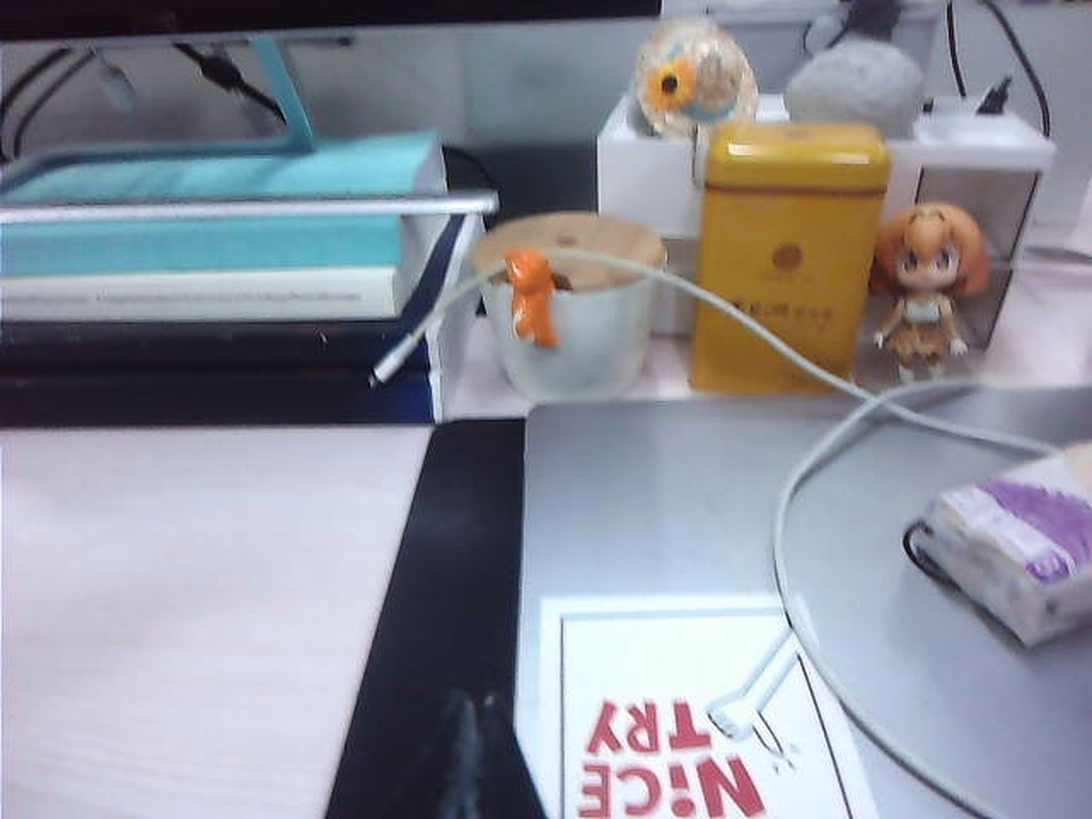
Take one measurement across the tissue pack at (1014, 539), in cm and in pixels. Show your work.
Actual size ~ 5.5 cm
Edges: (992, 479), (1051, 639)
Size in the image = sqrt((1051 - 992)**2 + (639 - 479)**2) = 171 px
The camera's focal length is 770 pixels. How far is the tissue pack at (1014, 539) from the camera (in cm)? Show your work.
Depth = focal length * actual size / size in the image = 770 * 5.5 / 171 = 24.8 cm
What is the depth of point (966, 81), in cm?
59.3
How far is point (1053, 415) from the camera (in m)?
0.360
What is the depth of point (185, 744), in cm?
25.9
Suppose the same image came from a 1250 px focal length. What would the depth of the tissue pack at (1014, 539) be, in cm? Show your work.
Depth = focal length * actual size / size in the image = 1250 * 5.5 / 171 = 40.2 cm
